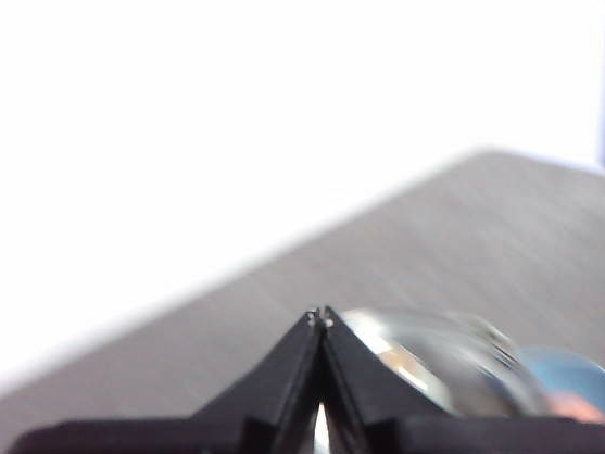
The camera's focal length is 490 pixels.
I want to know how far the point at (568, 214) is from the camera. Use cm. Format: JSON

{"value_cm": 86.5}

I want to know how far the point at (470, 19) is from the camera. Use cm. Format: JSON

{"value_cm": 102.4}

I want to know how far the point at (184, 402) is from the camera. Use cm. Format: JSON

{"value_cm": 64.4}

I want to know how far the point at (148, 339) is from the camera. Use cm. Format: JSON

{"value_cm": 78.3}

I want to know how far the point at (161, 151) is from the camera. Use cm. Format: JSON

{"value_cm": 76.4}

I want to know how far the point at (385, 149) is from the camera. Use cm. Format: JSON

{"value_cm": 101.7}

